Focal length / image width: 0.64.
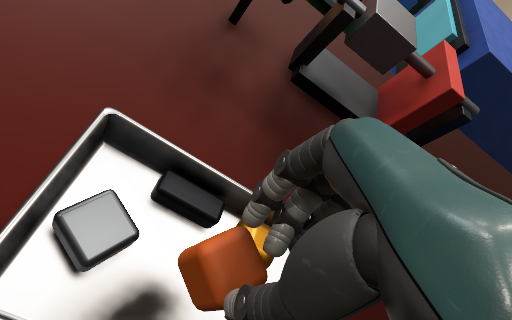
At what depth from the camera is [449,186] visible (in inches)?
3.37

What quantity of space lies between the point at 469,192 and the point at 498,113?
1.36 meters

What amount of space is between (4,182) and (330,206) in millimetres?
261

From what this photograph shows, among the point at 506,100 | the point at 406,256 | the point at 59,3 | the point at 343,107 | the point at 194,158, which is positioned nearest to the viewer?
the point at 406,256

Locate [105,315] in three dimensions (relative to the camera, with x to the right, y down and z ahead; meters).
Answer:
(-0.120, 0.124, 0.263)

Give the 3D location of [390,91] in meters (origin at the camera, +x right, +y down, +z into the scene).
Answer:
(0.241, -0.123, 0.594)

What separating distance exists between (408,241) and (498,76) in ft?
4.19

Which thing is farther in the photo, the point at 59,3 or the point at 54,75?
the point at 59,3

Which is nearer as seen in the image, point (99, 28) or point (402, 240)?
point (402, 240)

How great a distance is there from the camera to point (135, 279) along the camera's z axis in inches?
11.24

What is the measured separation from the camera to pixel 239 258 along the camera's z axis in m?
0.19

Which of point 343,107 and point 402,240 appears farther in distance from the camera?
point 343,107

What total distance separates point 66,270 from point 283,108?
34.7 cm

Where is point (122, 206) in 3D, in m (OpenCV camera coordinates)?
(-0.112, 0.039, 0.277)

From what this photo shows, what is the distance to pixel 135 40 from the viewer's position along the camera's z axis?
0.41m

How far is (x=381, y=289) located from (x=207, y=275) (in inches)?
4.63

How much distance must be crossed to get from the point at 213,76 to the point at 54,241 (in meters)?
0.28

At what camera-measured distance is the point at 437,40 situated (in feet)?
3.95

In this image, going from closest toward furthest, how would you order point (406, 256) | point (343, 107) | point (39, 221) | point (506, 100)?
1. point (406, 256)
2. point (39, 221)
3. point (343, 107)
4. point (506, 100)

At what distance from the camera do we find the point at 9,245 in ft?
0.75

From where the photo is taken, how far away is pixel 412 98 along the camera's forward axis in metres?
0.53

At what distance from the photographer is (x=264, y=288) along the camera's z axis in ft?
0.46

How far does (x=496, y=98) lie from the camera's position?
1130mm
